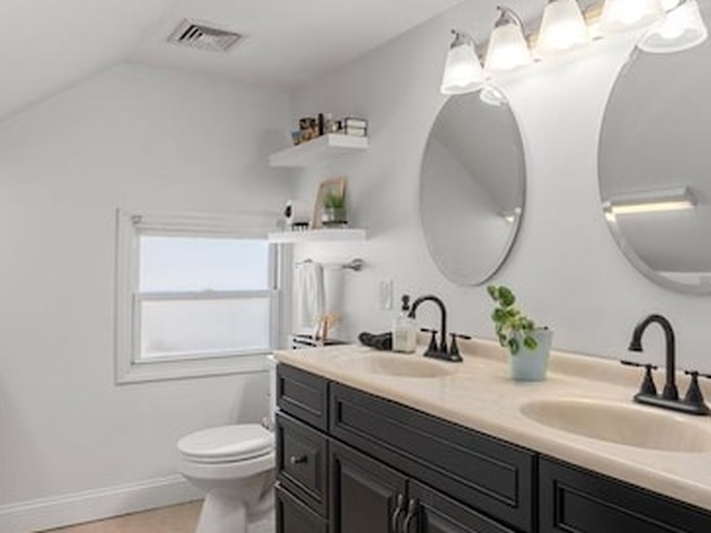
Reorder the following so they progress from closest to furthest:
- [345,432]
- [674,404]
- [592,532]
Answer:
[592,532], [674,404], [345,432]

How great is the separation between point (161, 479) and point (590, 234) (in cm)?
253

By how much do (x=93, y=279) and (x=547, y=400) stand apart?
235cm

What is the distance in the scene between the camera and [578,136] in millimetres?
1895

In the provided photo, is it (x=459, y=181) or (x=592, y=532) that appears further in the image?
(x=459, y=181)

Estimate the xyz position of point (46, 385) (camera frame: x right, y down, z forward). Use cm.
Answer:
(-155, 59, 284)

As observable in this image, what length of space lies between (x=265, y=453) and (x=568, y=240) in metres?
1.61

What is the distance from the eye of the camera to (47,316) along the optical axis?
2862mm

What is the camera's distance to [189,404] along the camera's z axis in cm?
324

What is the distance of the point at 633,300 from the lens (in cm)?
175

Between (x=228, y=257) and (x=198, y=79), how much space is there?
102 cm

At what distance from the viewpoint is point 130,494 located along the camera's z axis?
303 centimetres

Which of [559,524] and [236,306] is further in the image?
[236,306]

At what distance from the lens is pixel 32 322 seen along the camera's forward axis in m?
2.82

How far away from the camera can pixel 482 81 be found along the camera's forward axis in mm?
2092

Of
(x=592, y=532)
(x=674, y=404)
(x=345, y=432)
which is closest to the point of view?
(x=592, y=532)

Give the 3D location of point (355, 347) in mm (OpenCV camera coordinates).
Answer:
(-6, 343, 2461)

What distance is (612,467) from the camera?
43.0 inches

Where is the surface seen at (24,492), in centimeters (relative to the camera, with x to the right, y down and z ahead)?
(-163, 111, 278)

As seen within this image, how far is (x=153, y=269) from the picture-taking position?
3.22 m

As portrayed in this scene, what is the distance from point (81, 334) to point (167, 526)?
107cm

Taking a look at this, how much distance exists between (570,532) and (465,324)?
1.17 meters

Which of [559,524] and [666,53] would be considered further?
[666,53]
